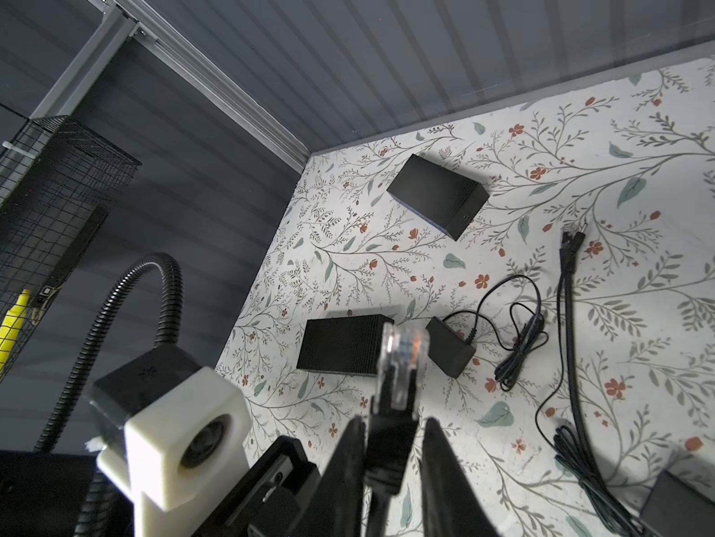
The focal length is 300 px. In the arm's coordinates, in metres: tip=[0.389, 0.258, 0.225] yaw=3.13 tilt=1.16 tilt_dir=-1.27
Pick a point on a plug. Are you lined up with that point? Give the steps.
Plug: pixel (404, 358)
Where the gripper would land if lowered vertically: (389, 433)
Offset right in the image: about 0.019 m
Offset up in the image: about 0.013 m
Image right, in the arm's axes = (cos(yaw), sin(yaw)) = (cos(3.13), sin(3.13)) = (-1.000, 0.012)
Image up, in the arm's axes = (-sin(yaw), cos(yaw)) = (-0.012, -1.000)
Move = offset right * image right + offset up * image up = 0.019 * (-1.000, 0.012) + 0.013 * (-0.012, -1.000) = (-0.019, -0.013) m
Goal = tip + move = (0.389, 0.258) + (-0.019, -0.013) = (0.370, 0.245) m
Distance to move = sqrt((-0.019)^2 + (-0.013)^2) = 0.023 m
Lined up (within 0.02 m)? 0.023 >= 0.02, so no
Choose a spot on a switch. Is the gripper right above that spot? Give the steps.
Switch: pixel (436, 195)
Where the gripper would land if lowered vertically: (389, 433)
Offset right in the image: about -0.049 m (measured in the arm's xy plane; from this camera angle, the point appears right of the landing spot)
Offset up in the image: about 0.271 m
Image right, in the arm's axes = (cos(yaw), sin(yaw)) = (cos(3.13), sin(3.13)) = (-1.000, 0.012)
Image up, in the arm's axes = (-sin(yaw), cos(yaw)) = (-0.012, -1.000)
Move = offset right * image right + offset up * image up = -0.049 * (-1.000, 0.012) + 0.271 * (-0.012, -1.000) = (0.046, -0.272) m
Goal = tip + move = (0.389, 0.258) + (0.046, -0.272) = (0.435, -0.014) m
Distance to move = sqrt(0.046^2 + (-0.272)^2) = 0.276 m
Lined up (within 0.02 m)? 0.276 >= 0.02, so no
